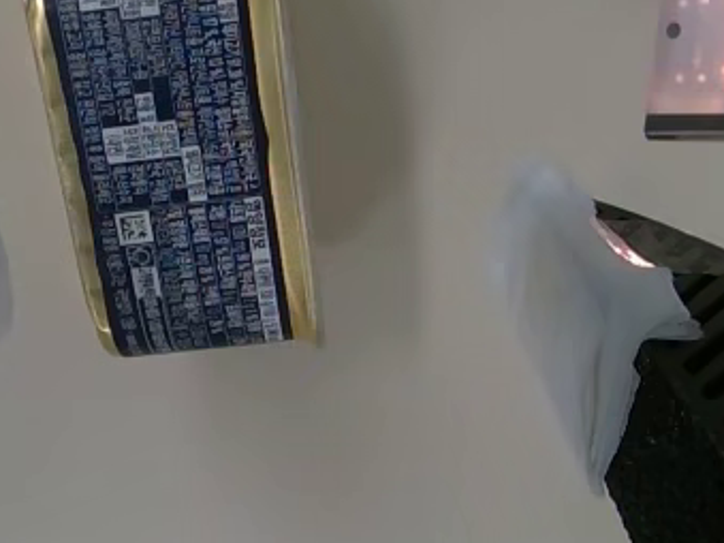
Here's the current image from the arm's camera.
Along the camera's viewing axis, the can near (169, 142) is 16.6 cm out.
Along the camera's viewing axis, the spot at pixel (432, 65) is 22.5 cm out.
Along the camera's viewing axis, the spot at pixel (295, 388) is 25.3 cm out.
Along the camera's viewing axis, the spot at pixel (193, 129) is 16.5 cm out.
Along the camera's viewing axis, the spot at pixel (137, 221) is 17.1 cm out.
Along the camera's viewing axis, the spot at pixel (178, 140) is 16.6 cm out.
